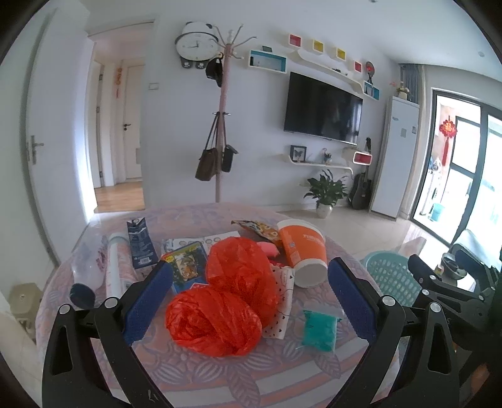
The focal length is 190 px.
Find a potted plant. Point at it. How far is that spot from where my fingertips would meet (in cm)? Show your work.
Where the fingertips would meet: pixel (250, 258), depth ≈ 13.1 cm
Potted plant: pixel (328, 190), depth ≈ 193.8 cm
Ahead = object depth - fingertip depth = 193.8 - 13.1 = 180.7 cm
Right of the fingertips ≈ 82.7 cm
Down from the fingertips ≈ -21.8 cm
Total distance = √(ahead² + right² + down²) = √(180.7² + 82.7² + (-21.8)²) = 199.9 cm
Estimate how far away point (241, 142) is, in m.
1.720
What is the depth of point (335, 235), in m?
1.792
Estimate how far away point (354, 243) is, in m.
1.688
